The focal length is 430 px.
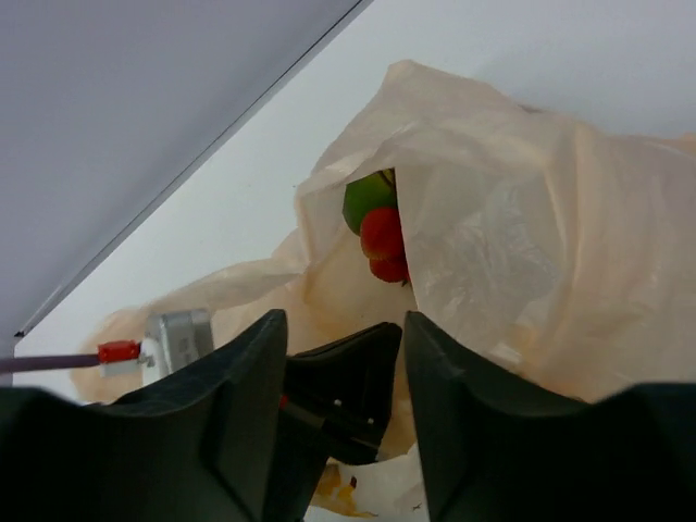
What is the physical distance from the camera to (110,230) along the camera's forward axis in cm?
68.6

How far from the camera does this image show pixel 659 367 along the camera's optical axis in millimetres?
212

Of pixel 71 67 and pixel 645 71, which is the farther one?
pixel 71 67

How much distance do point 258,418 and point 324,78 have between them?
43.4 centimetres

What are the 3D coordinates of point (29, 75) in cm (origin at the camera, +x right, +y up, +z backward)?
(-33.2, 19.4, -44.7)

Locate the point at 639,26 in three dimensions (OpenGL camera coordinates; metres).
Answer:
(0.201, 0.158, -0.288)

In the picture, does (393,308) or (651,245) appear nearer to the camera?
(651,245)

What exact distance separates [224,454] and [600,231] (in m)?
0.220

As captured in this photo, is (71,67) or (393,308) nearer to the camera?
(393,308)

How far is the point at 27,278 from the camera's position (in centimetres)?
73.5

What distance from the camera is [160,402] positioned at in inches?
2.75

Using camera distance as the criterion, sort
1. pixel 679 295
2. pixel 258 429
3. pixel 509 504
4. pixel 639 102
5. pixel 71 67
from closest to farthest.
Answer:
pixel 509 504 → pixel 258 429 → pixel 679 295 → pixel 639 102 → pixel 71 67

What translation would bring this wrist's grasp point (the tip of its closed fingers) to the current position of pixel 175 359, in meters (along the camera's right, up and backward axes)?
(-0.074, -0.023, -0.038)

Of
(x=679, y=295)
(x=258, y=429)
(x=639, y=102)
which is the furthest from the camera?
(x=639, y=102)

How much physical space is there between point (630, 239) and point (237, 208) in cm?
39.6

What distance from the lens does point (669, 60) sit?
0.273m

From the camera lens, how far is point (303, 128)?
1.536ft

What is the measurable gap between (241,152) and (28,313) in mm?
619

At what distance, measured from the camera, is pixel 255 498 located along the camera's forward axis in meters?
0.101

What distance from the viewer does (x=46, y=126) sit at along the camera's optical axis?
0.504 metres

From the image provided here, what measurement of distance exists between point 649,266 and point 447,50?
0.257 meters

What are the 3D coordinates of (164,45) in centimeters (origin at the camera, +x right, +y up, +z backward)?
(-19.6, 23.4, -46.4)

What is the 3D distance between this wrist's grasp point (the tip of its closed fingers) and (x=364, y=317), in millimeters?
211

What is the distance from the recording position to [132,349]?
0.680 ft

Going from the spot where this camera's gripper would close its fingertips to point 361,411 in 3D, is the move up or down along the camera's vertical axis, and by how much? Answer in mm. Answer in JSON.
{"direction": "down", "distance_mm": 73}

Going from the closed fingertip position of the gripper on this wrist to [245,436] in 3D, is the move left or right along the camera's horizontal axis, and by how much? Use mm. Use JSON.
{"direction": "left", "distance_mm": 21}

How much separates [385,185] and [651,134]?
0.563 ft
